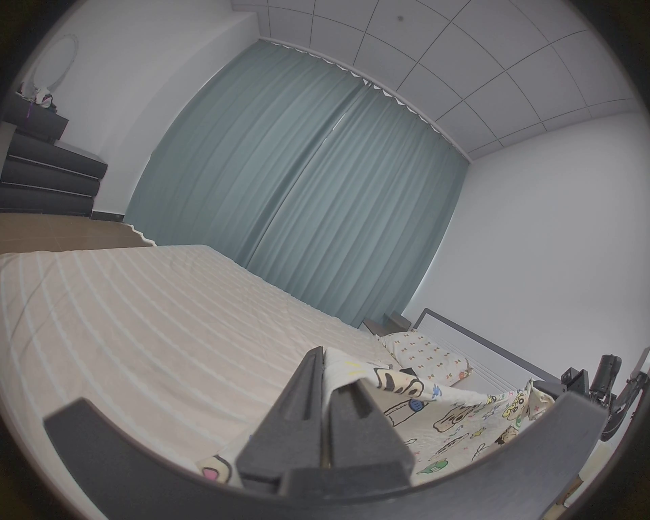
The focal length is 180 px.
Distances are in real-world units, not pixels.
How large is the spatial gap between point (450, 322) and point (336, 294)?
1035mm

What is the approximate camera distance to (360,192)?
1.61m

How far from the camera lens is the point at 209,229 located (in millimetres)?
1448

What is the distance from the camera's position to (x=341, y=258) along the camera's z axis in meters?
1.64

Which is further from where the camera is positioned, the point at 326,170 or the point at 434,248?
the point at 434,248

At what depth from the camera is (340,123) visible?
151.1 cm

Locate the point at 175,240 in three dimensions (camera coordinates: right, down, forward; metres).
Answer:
(-1.468, -0.191, 1.405)

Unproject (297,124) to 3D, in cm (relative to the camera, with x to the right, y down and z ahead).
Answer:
(-25.7, -133.7, 145.4)

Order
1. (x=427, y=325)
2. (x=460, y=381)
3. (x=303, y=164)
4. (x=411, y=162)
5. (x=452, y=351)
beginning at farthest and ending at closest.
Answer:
(x=411, y=162), (x=303, y=164), (x=427, y=325), (x=452, y=351), (x=460, y=381)

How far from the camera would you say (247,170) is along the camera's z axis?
1.45 metres

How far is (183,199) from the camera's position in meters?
1.39

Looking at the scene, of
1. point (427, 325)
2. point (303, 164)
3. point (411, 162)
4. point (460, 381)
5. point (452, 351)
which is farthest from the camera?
point (411, 162)

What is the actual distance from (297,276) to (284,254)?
0.763ft

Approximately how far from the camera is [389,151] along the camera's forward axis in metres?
1.61

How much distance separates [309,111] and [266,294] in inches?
70.43

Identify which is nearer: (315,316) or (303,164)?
(315,316)

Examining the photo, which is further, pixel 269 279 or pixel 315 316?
pixel 269 279

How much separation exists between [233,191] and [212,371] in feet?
5.03

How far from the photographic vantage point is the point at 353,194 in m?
1.60

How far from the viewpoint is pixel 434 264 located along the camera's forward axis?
172.9cm

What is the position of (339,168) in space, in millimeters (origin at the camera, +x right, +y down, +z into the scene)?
(153, -879, 1559)

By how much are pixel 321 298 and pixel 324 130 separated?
165.6 cm

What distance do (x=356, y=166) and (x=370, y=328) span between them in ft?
5.30
